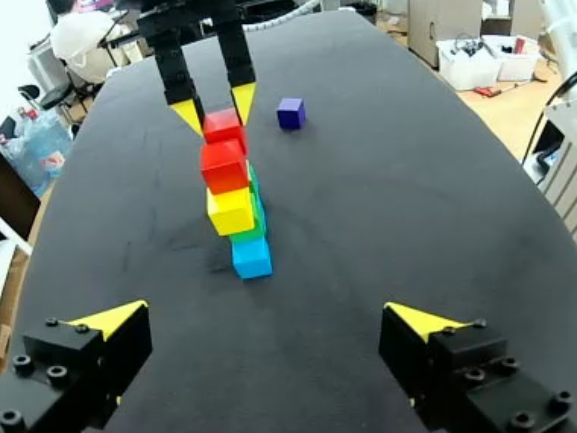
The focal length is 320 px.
- Now find how far the yellow cube at (230, 210) is from the red cube at (223, 157). Report lengths in cm.
- 4.1cm.
- The red cube at (223, 157) width, in cm?
- 3.5cm.
- Give me the width of the yellow cube at (230, 210), please. Report lengths in cm.
- 3.4cm.
- Seen from the camera, which is farther off, the purple cube at (290, 111) or the free blue cube at (251, 256)?
- The purple cube.
